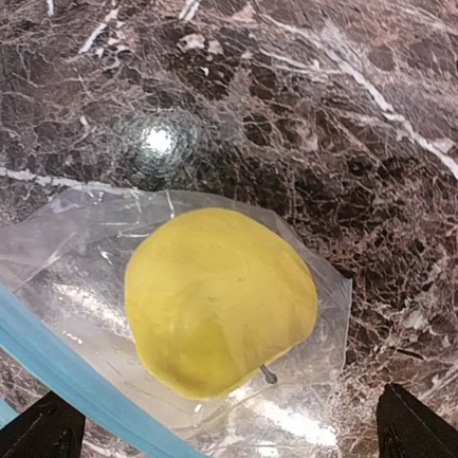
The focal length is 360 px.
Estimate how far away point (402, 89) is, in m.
0.18
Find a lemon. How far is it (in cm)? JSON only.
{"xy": [221, 293], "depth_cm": 11.3}
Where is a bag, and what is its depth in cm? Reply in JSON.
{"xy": [38, 282], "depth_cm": 20.9}
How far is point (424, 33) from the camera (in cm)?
17.4
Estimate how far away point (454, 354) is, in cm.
16.6
